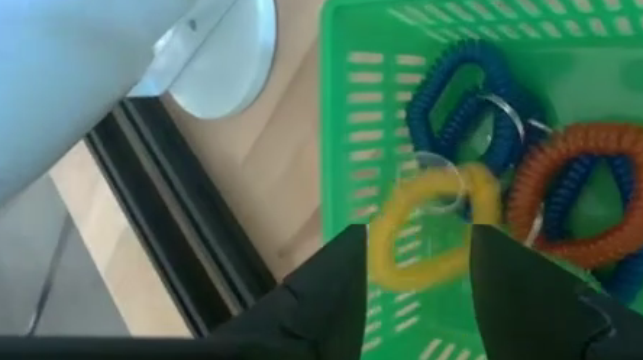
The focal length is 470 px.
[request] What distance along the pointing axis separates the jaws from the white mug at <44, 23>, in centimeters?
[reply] 7 centimeters
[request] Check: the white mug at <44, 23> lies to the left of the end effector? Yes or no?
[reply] yes
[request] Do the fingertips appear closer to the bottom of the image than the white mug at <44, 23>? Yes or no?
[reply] yes
